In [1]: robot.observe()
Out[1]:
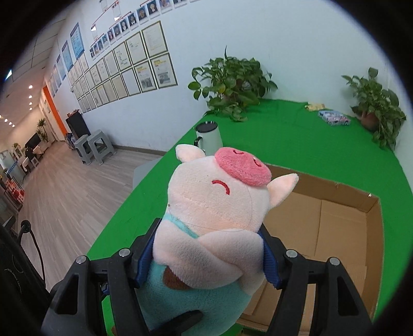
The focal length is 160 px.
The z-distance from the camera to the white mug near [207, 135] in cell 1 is 468 mm.
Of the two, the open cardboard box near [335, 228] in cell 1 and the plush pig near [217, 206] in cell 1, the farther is the open cardboard box.
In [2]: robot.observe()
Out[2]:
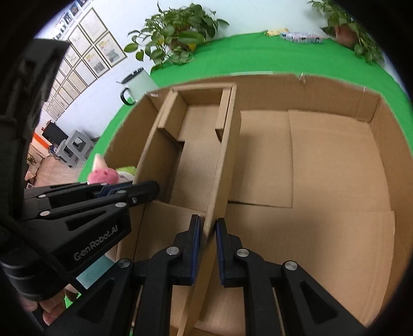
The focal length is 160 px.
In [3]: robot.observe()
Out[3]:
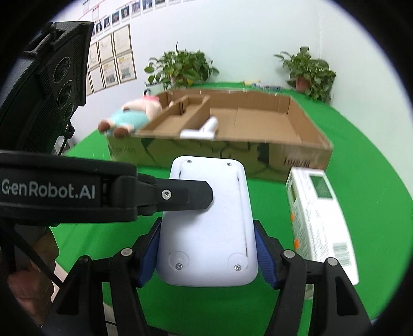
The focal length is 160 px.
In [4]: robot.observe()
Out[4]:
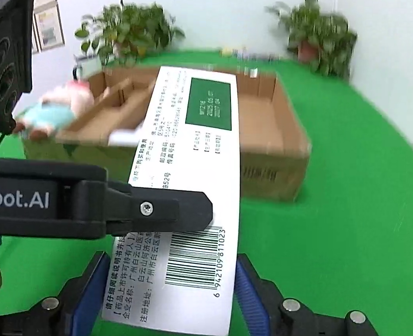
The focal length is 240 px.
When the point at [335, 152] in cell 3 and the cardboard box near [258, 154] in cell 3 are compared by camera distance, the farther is the point at [335, 152] in cell 3.
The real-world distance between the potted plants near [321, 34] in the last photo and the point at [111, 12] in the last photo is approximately 947 mm.
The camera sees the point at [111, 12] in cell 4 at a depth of 928 mm.
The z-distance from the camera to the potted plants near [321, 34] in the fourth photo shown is 804 mm.
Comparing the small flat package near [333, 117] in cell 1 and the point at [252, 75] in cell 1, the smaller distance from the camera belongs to the small flat package near [333, 117] in cell 1.
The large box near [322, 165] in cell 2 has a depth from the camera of 156 mm.
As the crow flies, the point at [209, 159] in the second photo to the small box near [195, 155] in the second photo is 16 mm.
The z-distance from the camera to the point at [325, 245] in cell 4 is 236 mm.
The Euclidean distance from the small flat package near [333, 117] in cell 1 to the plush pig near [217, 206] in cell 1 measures 851 mm.
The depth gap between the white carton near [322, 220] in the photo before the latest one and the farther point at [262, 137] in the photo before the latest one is 179 mm.
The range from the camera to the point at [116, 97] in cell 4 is 407 mm.
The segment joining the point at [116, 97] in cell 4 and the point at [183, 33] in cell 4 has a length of 910 mm.
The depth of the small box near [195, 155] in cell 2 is 168 mm.
